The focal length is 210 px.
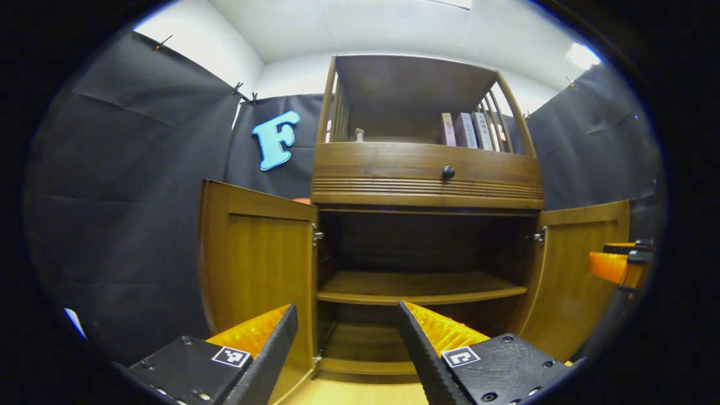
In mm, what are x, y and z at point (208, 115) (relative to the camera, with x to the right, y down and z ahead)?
(-683, -471, 698)

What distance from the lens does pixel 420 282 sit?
51.6 centimetres

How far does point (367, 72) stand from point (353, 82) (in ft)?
0.24

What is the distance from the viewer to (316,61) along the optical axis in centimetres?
163.4

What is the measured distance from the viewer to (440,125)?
26.86 inches

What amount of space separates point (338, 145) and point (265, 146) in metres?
0.64

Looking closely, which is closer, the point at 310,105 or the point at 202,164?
the point at 202,164

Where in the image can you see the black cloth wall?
[126, 191]

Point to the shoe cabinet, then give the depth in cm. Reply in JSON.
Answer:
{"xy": [425, 191], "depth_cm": 38.5}

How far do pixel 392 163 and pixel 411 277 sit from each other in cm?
37.8

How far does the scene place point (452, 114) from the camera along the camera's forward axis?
2.470 feet

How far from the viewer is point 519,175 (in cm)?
37.6

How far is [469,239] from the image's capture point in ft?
2.26

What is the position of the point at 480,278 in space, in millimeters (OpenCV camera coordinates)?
(363, 249, 512)

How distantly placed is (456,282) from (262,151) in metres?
0.98

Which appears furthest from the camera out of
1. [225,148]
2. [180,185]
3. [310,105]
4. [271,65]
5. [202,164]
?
[271,65]

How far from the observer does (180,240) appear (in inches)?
22.11

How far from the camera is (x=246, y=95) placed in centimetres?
95.4

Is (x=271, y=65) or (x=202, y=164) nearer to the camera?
(x=202, y=164)
